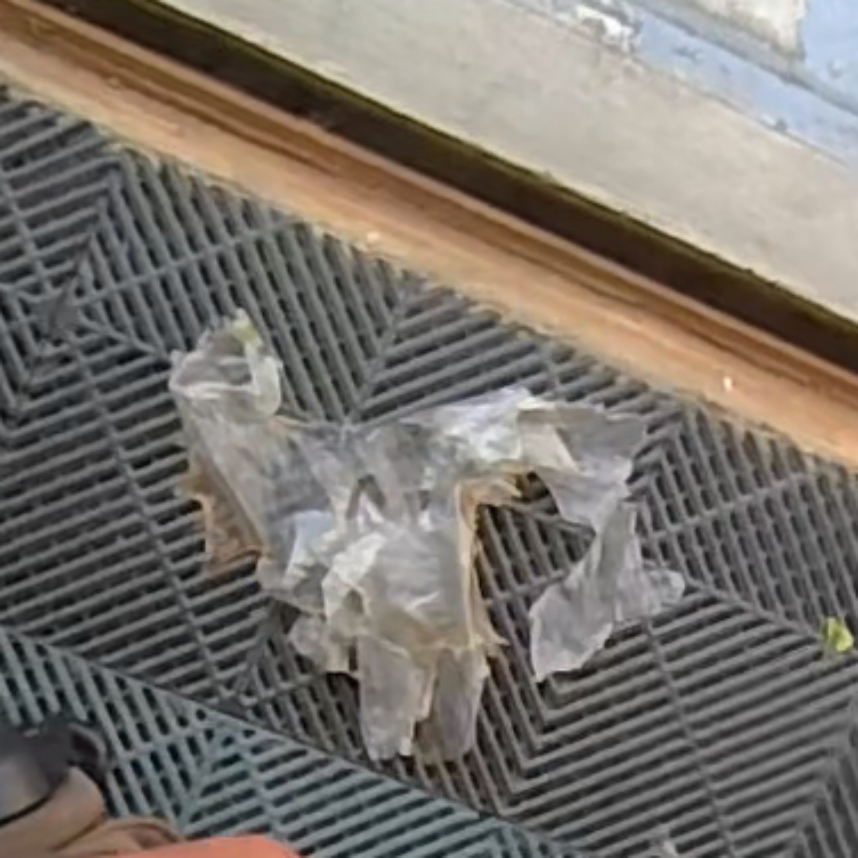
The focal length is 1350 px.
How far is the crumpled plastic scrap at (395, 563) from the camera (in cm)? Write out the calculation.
Endpoints: (182, 490), (633, 490)
Real size ≈ 29.4 cm
Apparent size = 633 − 182 = 451 px
Distance = focal length × real size ÷ apparent size = 1350 × 29.4 ÷ 451 = 88.0 cm
